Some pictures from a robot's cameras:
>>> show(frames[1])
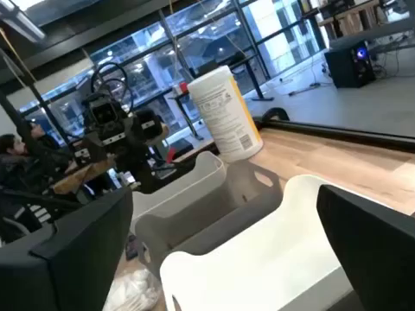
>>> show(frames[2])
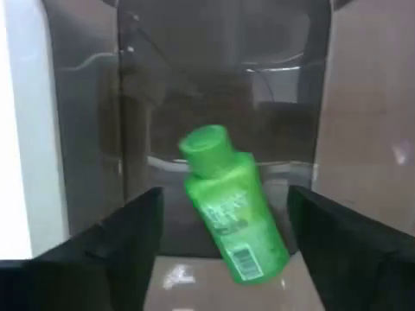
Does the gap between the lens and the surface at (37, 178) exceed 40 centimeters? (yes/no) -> no
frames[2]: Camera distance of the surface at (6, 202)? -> The surface at (6, 202) sits about 19 centimeters away.
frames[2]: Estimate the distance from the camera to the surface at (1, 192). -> Somewhere near 19 centimeters.
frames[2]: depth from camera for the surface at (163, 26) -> It's roughly 16 centimeters from the lens.
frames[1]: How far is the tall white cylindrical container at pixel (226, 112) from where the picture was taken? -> About 63 centimeters.
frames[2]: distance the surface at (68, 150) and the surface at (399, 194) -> Straight line: 21 centimeters.
